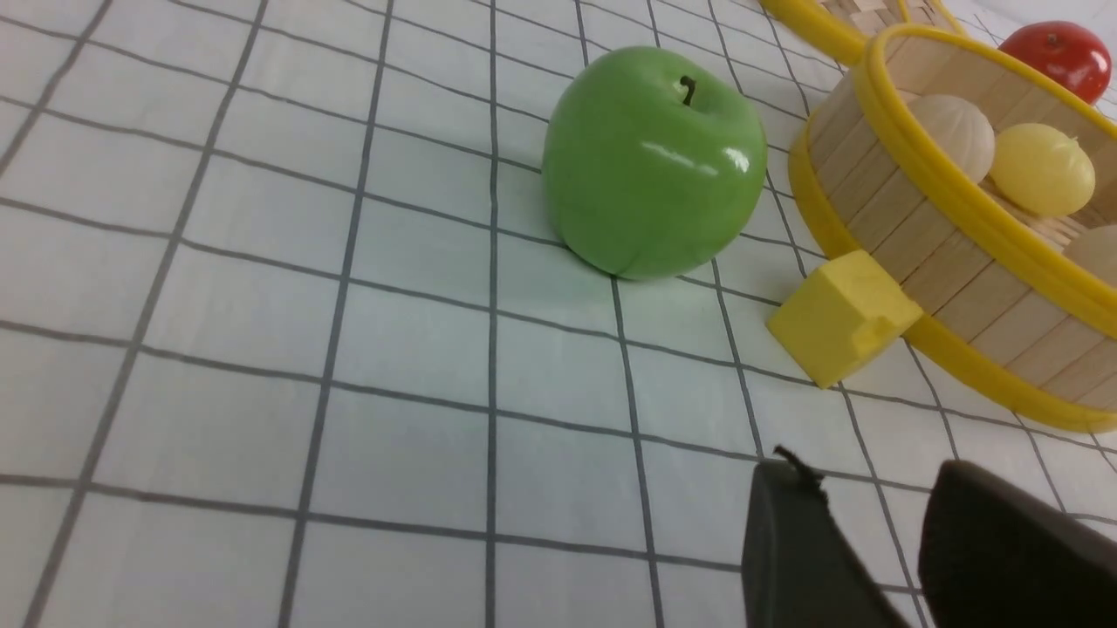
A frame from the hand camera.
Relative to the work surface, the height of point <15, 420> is zero centimetres.
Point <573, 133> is four centimetres above the work surface.
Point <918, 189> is five centimetres above the work surface.
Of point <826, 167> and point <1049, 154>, point <826, 167> is lower.
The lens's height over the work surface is eighteen centimetres.
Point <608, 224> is three centimetres above the work surface.
